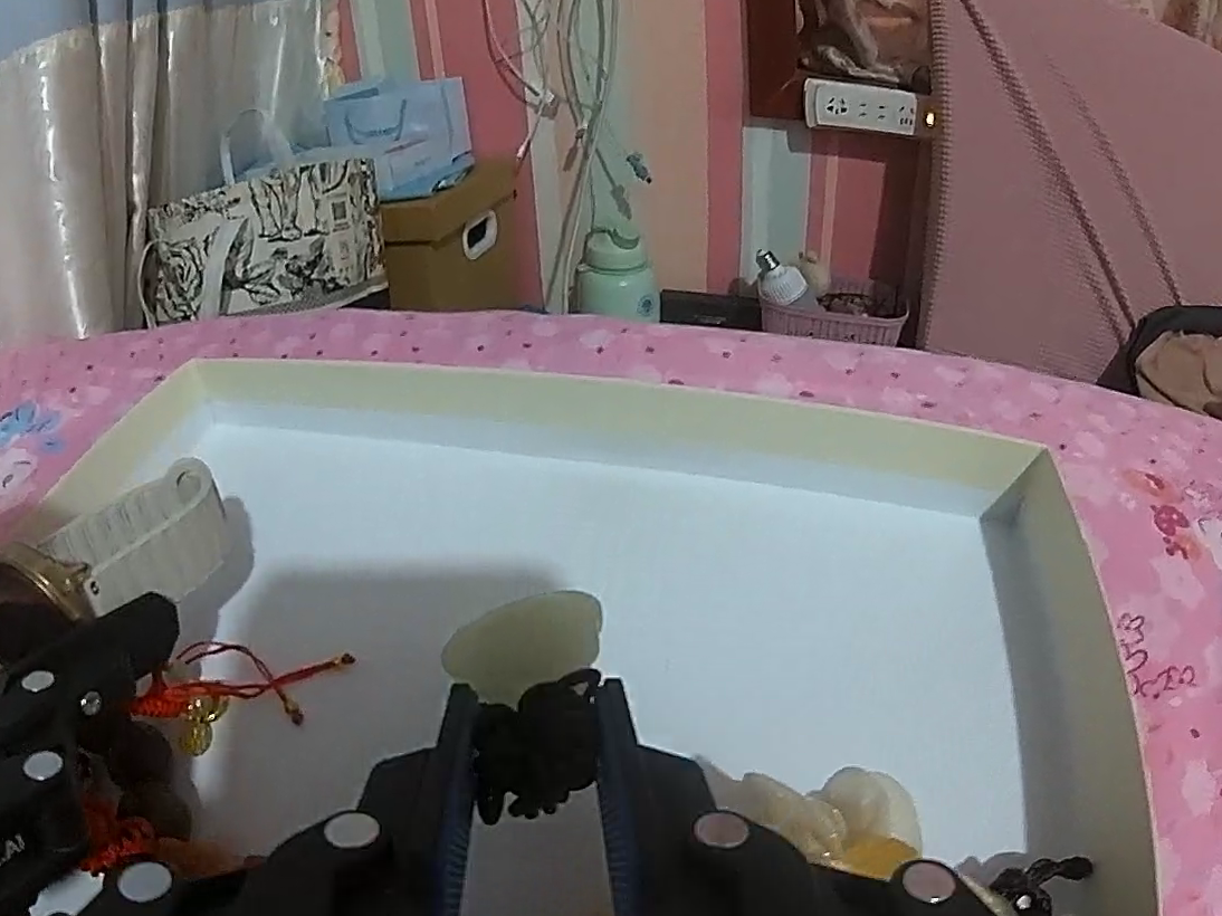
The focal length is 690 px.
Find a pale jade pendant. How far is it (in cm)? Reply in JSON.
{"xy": [525, 643], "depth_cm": 12.8}
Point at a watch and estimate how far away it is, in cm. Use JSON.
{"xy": [67, 582], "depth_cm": 13.7}
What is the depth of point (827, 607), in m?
0.184
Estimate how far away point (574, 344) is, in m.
0.292
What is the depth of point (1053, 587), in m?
0.156
